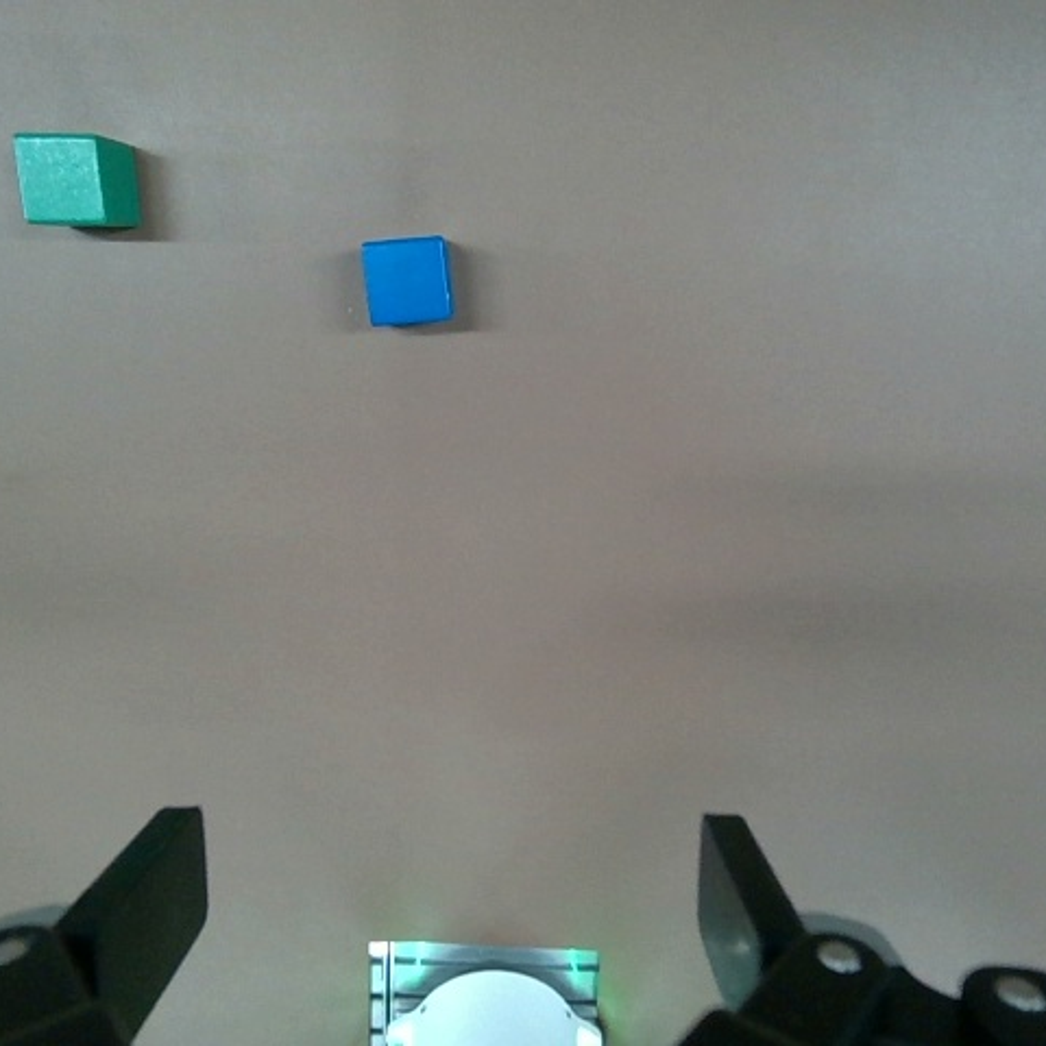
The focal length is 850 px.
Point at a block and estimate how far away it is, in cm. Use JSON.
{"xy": [79, 179], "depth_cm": 48.7}
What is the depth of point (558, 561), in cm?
61.4
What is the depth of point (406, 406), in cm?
58.0
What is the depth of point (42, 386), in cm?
57.4
